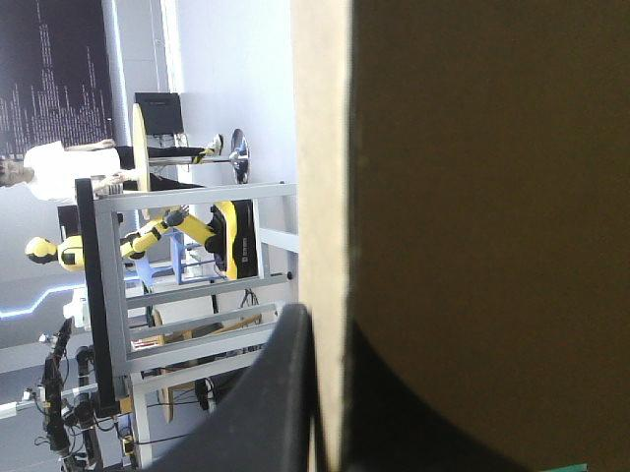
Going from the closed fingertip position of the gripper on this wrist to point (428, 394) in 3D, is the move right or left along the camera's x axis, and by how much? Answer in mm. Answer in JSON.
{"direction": "right", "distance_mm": 23}

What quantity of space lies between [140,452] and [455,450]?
2.048 meters

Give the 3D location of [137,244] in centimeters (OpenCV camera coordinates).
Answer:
(-104.5, 19.6, 294.3)

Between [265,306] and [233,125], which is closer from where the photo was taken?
[265,306]

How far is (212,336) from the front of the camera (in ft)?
5.830

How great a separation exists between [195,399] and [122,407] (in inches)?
18.18

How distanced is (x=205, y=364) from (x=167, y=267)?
6.706 feet

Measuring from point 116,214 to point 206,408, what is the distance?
100.0 cm

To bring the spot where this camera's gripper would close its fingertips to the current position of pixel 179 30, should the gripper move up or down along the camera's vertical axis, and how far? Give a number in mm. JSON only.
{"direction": "up", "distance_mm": 1785}

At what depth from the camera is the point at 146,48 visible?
4.943 meters

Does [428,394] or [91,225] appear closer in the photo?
[428,394]

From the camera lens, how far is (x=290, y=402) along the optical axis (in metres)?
0.076

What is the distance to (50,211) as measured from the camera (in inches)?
197.38

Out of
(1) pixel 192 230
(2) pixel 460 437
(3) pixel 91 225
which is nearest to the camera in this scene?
(2) pixel 460 437

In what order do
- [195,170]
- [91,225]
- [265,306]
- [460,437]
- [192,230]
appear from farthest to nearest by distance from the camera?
[195,170] → [192,230] → [265,306] → [91,225] → [460,437]

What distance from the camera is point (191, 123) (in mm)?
4736

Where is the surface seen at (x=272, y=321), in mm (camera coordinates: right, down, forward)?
(-236, 665, 2958)

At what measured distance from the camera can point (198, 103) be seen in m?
4.391

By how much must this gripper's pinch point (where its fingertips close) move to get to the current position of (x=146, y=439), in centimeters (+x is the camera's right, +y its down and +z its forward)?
(-60.5, 80.2, 168.0)

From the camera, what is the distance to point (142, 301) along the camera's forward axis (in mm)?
2567

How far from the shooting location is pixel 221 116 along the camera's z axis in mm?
3798

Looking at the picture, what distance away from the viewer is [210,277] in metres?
3.588

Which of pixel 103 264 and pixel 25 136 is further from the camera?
pixel 25 136

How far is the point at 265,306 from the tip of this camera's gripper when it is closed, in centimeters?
282.4

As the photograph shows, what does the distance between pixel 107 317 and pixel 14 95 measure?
4049 mm

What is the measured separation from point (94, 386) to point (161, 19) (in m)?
4.145

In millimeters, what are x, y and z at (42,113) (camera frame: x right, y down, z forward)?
(-2608, -960, 4785)
